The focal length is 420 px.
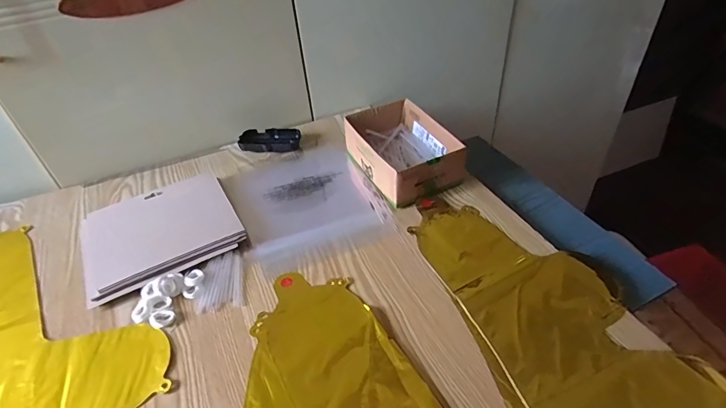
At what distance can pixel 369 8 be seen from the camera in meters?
0.876

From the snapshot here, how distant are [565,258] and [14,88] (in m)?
0.816

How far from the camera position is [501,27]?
0.928m

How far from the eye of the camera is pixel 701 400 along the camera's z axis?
0.414 m

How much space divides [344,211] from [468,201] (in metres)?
0.189

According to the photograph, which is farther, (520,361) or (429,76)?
(429,76)

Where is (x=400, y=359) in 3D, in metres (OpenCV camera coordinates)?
(0.041, 0.167, 0.454)

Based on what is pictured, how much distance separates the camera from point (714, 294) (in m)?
0.867

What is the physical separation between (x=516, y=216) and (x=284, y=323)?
362mm

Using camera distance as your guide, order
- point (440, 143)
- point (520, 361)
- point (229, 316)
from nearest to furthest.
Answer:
point (520, 361)
point (229, 316)
point (440, 143)

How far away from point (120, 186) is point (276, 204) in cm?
29.0

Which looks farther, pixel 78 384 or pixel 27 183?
pixel 27 183

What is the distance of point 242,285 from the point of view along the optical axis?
550 mm

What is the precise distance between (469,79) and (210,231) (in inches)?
26.52

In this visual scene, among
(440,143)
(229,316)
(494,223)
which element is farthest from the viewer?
(440,143)

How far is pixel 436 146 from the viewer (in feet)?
2.284

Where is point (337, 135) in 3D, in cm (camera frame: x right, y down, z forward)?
(-4.8, -13.1, 81.1)

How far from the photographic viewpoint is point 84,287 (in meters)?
0.561

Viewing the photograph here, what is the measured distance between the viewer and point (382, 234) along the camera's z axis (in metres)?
0.604

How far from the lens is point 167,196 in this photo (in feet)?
2.192

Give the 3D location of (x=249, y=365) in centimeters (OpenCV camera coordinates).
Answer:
(-12.6, 17.8, 46.6)

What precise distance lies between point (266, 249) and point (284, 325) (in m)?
0.135

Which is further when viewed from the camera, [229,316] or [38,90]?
[38,90]
